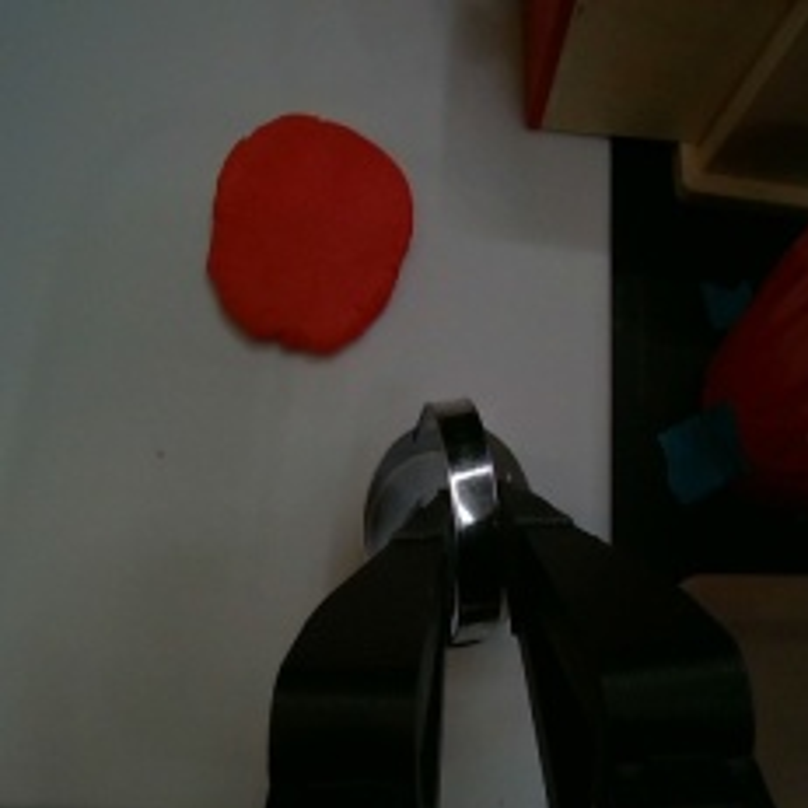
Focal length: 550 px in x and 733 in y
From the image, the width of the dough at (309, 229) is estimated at 7.7 centimeters.
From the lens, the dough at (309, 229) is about 22.3 centimeters away.
